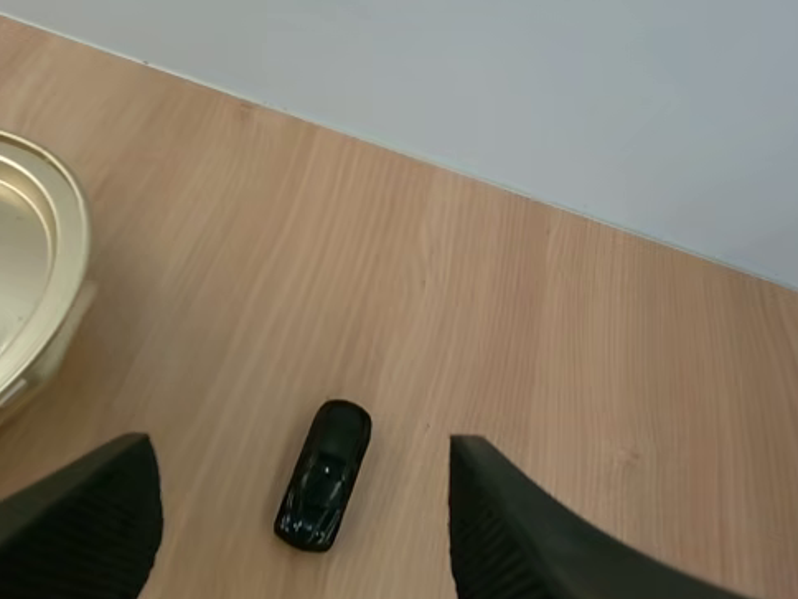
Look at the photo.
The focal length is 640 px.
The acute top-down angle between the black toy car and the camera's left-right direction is 74 deg.
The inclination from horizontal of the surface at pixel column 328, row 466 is 10 deg.
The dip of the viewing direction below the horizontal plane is 55 deg.
